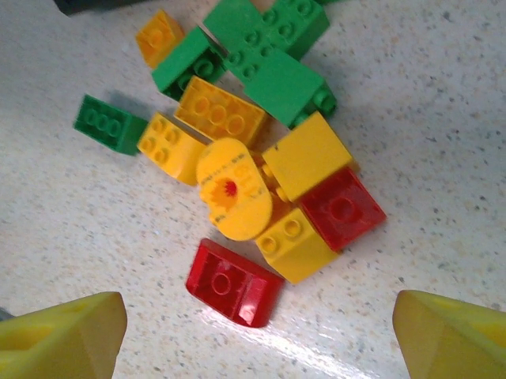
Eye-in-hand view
**Cropping away the half of the image with the green lego near (118, 129), which half would be kept, left or right? Format: JSON**
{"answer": "right"}

**Is the x-value of the yellow brick near (215, 112) larger than that of the green lego near (118, 129) in the image? Format: JSON**
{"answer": "yes"}

**Between saying the yellow lego near (168, 145) is on the photo's right and saying it is on the photo's left, which is accurate, the second or the first? Format: JSON**
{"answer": "the second"}

**Pushing it toward the image centre, which direction does the yellow lego near (168, 145) go: right or left? Format: JSON**
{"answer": "right"}

